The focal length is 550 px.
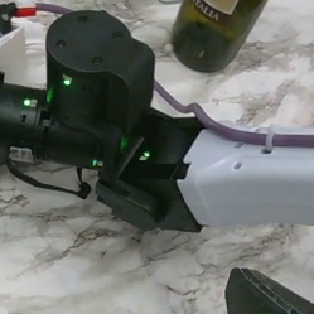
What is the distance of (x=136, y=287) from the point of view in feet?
1.495

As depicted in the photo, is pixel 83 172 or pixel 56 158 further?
pixel 83 172

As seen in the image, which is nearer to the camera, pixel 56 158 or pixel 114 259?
pixel 56 158

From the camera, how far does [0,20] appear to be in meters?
0.457

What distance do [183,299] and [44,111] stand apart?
19.6cm

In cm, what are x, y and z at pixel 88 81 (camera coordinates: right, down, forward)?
(-4.4, -4.7, 35.0)

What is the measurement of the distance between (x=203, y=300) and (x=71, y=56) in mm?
239

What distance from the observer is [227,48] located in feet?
1.864

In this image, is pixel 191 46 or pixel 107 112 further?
pixel 191 46

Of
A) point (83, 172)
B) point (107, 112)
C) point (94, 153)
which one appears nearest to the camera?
point (107, 112)

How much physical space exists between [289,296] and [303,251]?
0.414 m

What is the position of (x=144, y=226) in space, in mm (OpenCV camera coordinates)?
(-10, 52, 403)

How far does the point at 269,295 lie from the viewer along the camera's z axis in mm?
121

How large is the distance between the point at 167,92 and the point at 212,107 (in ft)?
0.208

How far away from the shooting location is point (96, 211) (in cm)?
48.2

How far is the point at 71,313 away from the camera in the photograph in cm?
42.9

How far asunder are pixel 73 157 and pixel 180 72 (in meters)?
0.218

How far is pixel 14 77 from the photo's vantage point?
0.484 metres

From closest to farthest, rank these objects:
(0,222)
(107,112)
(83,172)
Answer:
(107,112)
(0,222)
(83,172)

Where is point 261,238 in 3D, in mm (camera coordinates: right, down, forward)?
(95, 76, 512)

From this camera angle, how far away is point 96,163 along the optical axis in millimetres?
410

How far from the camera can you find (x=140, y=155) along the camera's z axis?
40.4cm

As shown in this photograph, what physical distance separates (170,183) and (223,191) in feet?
0.123
